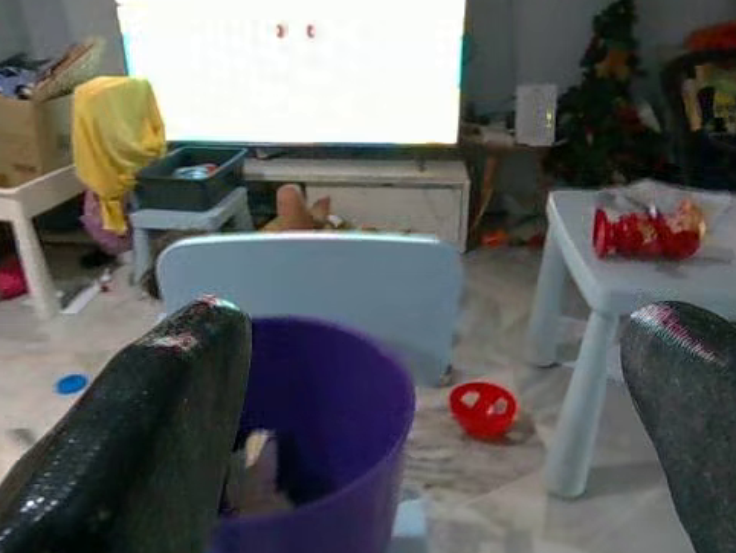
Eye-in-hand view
| which farther point (639, 315) vs point (643, 237) | point (643, 237) |
| distance point (643, 237) to point (196, 338) | 106.7 cm |
| point (564, 225) camera range | 121.1 cm |
| point (139, 364) depth (from camera) | 7.1 cm |
| point (139, 364) to point (684, 339) dist | 6.9 cm |
